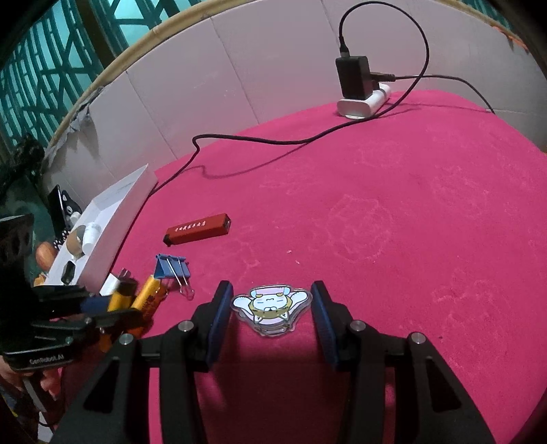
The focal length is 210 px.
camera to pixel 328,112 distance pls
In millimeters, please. 306 millimeters or so.
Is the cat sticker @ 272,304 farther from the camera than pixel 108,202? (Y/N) N.
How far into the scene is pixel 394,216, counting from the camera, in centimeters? It's 14.1 centimeters away.
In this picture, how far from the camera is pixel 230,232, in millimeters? Depth: 193 millimeters.
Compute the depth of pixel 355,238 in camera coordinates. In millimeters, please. Around 142 millimeters.
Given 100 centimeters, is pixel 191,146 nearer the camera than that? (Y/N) Y.
